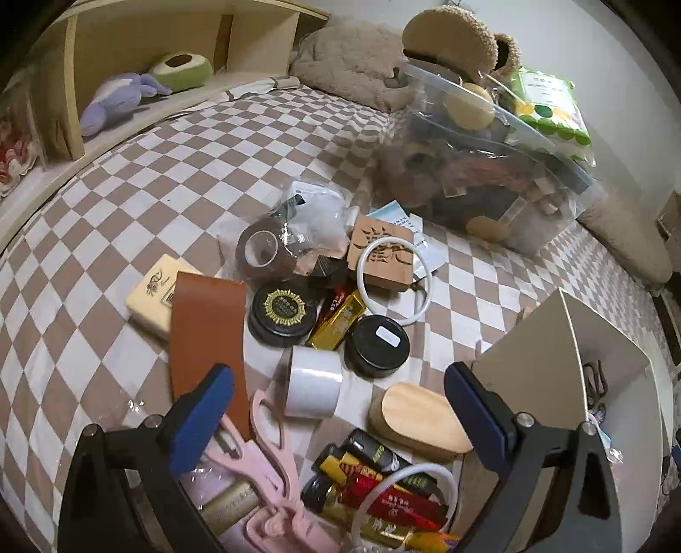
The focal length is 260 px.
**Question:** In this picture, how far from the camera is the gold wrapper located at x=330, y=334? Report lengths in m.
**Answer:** approximately 0.188 m

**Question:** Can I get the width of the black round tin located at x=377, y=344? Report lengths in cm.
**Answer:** approximately 5.0 cm

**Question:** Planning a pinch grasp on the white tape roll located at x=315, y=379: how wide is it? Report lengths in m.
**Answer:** approximately 0.029 m

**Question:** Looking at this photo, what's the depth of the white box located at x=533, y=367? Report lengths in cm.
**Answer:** approximately 13.8 cm

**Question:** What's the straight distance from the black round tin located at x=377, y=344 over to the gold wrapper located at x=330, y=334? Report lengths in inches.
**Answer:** approximately 1.5 in

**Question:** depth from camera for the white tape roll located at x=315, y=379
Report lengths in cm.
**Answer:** approximately 13.8 cm

